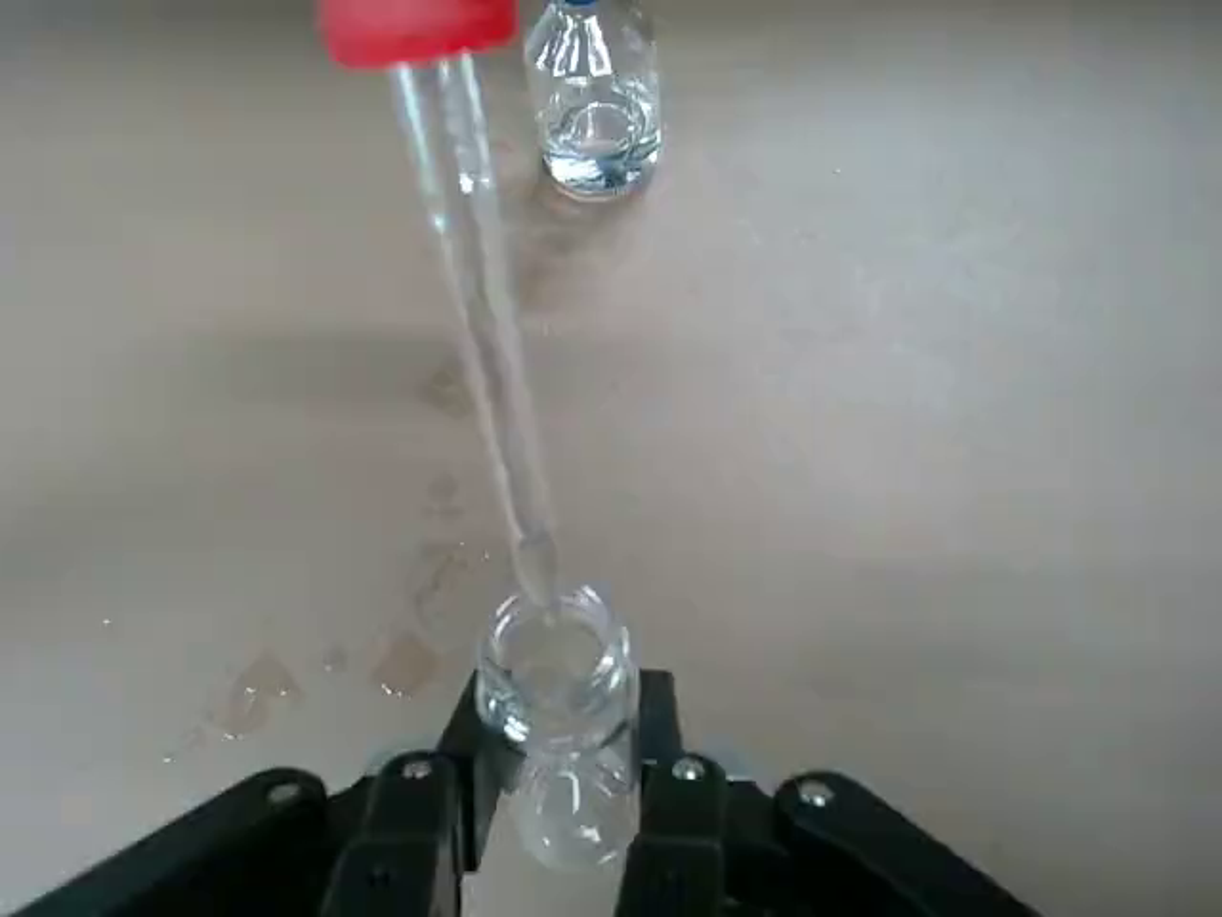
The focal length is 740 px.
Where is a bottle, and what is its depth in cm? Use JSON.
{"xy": [592, 52], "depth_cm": 30.2}
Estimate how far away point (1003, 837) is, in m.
0.233
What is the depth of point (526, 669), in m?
0.129
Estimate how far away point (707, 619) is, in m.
0.269
